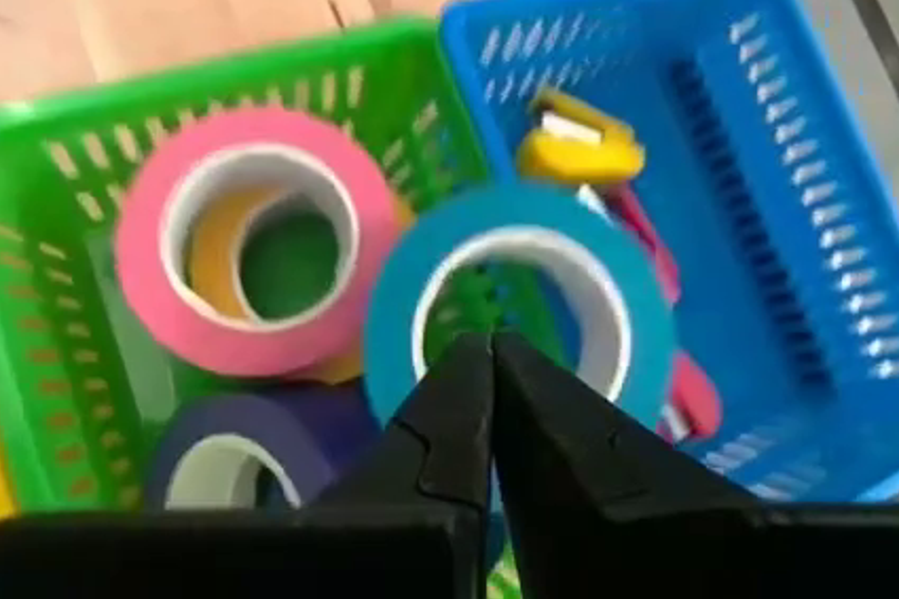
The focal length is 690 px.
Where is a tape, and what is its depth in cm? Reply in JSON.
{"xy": [246, 147], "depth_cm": 15.2}
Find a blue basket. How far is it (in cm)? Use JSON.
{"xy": [675, 39], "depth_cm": 22.9}
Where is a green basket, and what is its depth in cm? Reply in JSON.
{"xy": [34, 161], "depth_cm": 14.9}
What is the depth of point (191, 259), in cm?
16.6
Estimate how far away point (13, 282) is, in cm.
14.2
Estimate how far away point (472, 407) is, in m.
0.079
